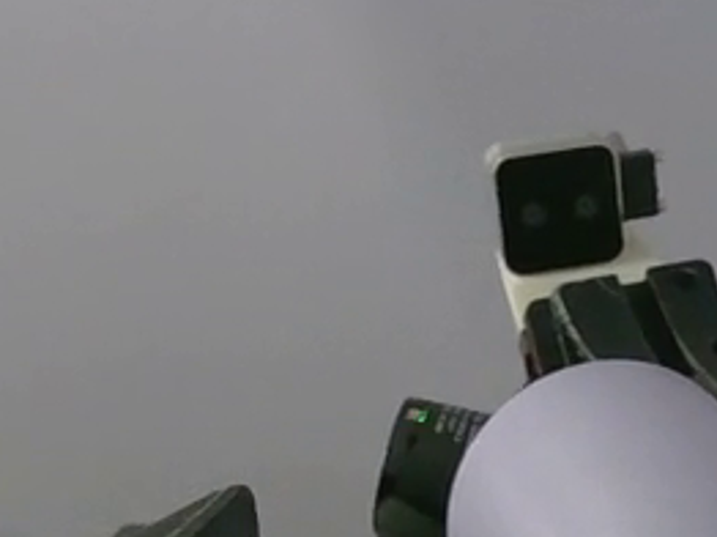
**In terms of depth, which comes first from the camera: pixel (488, 360) or pixel (600, 236)?**
Pixel (600, 236)

**What's the z-distance of pixel (86, 201) from the camera (m)?**
~0.778 m

**does the camera sit more than 1 m from pixel (409, 165)
True or false?**
False

**How far into the scene is pixel (102, 297), counting from the camera (m)?**
~0.790 m

**distance camera pixel (704, 267)
In m, please.**
~0.325 m

